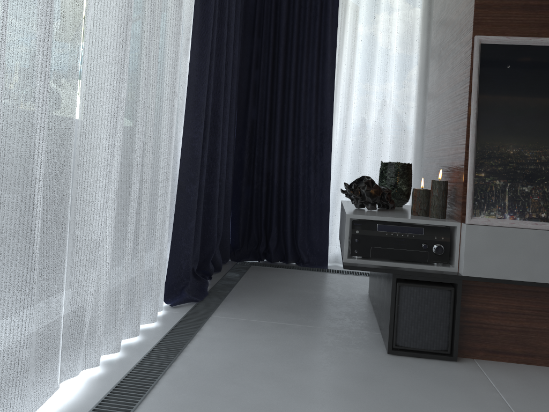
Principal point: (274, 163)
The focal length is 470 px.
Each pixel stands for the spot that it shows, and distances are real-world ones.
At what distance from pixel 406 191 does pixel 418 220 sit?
563 mm

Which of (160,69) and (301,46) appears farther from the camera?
(301,46)

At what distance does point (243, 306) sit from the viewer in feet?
7.36

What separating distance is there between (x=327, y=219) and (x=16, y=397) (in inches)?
93.6

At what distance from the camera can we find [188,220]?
2279mm

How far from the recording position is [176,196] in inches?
85.1

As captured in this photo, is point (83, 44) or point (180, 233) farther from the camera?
point (180, 233)

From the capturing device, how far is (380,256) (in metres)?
1.82

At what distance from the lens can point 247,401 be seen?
1348mm

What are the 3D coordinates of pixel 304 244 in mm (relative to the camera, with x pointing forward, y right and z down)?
(3288, 207, 563)

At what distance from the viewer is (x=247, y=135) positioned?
3.28 m

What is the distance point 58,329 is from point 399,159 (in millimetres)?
2498

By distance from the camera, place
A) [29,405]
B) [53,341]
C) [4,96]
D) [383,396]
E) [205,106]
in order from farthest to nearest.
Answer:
[205,106], [383,396], [53,341], [29,405], [4,96]

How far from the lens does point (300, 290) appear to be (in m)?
2.59

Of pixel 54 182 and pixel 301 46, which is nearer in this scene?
pixel 54 182

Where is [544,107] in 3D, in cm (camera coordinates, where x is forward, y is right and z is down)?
(173, 99, -21)

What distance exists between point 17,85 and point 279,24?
2.52 metres

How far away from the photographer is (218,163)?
2652 mm

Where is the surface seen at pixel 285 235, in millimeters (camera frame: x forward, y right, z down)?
(3247, 75, 494)

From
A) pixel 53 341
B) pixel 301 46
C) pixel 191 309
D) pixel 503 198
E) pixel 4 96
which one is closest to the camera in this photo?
pixel 4 96

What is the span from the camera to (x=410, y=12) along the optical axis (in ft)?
10.6

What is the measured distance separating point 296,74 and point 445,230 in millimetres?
1800

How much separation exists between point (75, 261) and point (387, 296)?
115cm
